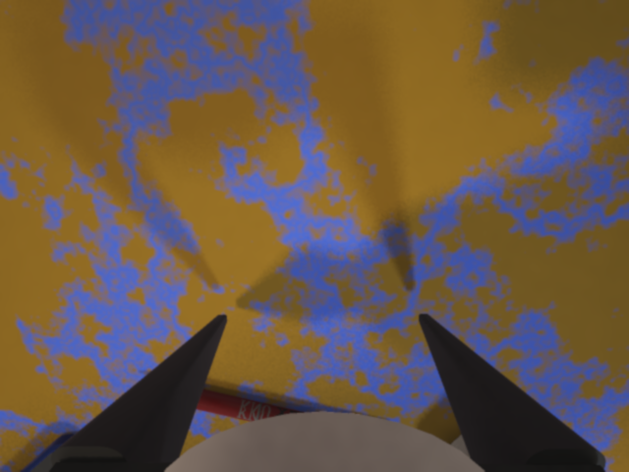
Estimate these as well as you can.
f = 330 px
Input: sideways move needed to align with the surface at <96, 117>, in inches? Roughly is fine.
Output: 3 to the left
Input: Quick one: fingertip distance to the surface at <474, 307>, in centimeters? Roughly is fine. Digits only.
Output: 6
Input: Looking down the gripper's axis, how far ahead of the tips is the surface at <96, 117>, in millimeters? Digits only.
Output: 9
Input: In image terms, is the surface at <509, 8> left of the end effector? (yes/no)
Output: no
